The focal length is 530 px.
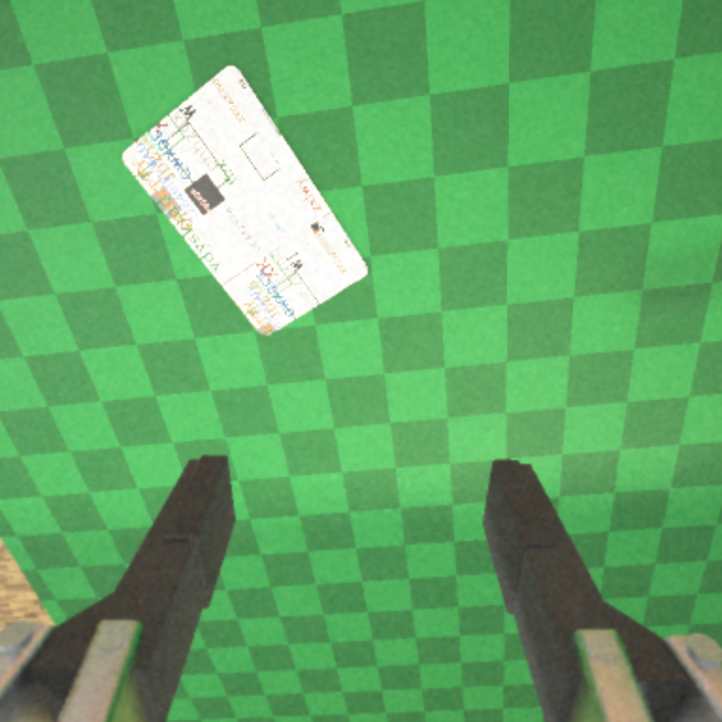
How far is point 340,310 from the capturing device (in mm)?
221

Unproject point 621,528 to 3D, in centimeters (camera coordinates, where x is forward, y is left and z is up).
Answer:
(27.3, -13.4, -8.7)

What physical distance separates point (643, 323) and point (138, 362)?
0.216 metres

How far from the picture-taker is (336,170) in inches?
7.70

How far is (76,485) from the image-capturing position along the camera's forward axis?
269mm

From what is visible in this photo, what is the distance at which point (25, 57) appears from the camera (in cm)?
18.1

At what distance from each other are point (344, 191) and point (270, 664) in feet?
0.974

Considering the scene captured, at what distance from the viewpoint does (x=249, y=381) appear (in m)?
0.238

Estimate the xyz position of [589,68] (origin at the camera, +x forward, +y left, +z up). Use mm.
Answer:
(179, -75, 96)

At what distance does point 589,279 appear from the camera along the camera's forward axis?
21.2cm

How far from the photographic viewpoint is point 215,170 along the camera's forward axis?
0.642 ft

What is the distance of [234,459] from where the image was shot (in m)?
0.258

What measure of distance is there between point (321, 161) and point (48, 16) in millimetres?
99

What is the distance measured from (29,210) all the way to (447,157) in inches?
6.31

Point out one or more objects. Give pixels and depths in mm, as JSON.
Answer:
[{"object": "card", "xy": [246, 204], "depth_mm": 201}]
